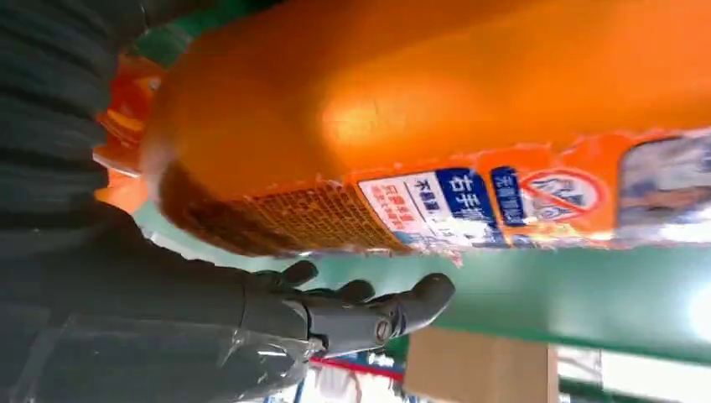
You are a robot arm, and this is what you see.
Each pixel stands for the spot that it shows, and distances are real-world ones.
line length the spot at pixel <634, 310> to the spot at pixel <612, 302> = 24 mm
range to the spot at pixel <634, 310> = 294 mm
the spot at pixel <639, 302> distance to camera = 274 mm
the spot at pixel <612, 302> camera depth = 288 mm
